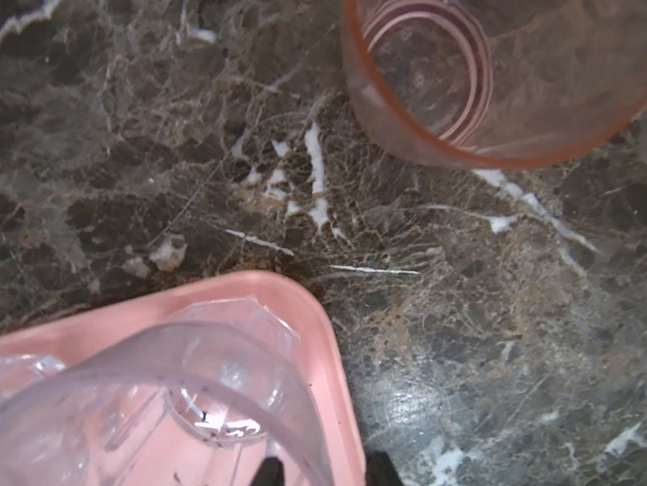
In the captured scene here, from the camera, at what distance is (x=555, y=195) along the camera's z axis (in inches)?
6.22

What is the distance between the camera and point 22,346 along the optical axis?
14.6 centimetres

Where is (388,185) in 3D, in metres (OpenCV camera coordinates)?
(0.028, -0.022, 0.155)

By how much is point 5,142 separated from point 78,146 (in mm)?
29

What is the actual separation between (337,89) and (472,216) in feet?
0.25

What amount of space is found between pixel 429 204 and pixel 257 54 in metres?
0.09

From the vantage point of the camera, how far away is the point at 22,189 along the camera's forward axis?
0.15 metres

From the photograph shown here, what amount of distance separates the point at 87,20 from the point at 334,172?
0.358 ft

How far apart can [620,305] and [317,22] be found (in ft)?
0.58

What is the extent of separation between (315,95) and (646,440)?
0.22 m

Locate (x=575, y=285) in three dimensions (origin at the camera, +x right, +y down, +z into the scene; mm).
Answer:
(115, 19, 163)

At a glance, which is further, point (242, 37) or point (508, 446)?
point (508, 446)

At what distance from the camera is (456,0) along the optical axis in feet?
0.49

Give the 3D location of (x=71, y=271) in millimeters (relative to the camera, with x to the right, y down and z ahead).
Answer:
(-108, 12, 154)

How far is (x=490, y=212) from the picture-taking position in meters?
0.16

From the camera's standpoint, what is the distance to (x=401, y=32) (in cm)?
14.8

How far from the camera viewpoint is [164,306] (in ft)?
0.49

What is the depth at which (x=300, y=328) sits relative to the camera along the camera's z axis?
0.15 m

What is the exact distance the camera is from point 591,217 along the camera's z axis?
0.16 metres

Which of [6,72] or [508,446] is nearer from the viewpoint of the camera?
[6,72]
